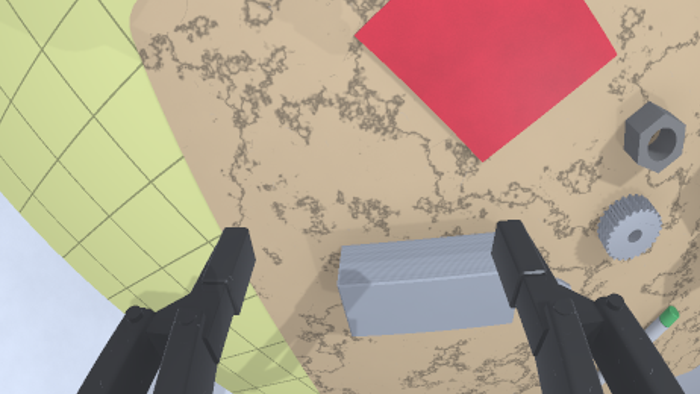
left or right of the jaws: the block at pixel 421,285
Right.
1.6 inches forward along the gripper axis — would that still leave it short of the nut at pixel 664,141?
Yes.
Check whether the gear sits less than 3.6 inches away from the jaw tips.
No.
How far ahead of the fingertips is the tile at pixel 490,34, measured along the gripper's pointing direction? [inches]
Approximately 3.4 inches.
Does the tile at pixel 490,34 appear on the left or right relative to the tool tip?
Right.
